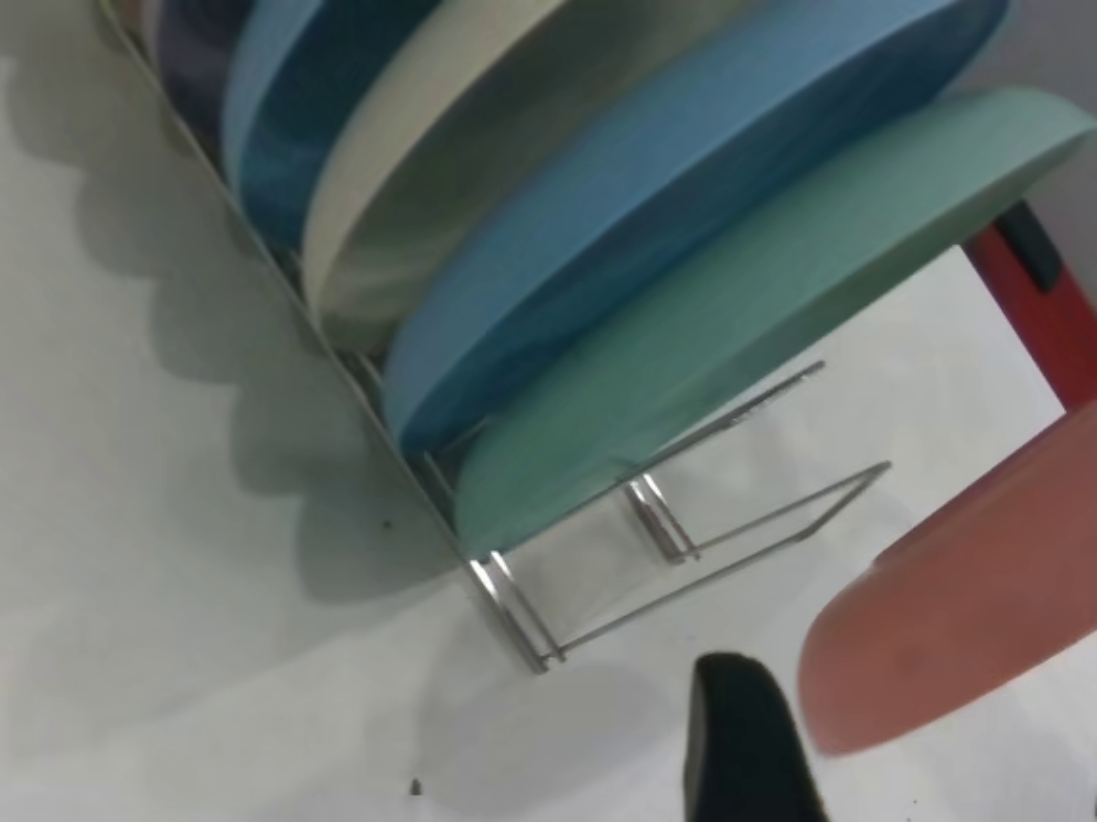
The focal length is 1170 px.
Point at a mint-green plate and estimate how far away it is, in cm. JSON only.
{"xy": [929, 180], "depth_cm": 23.9}
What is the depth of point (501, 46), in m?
0.233
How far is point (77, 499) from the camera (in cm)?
30.1
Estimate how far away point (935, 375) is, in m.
0.613
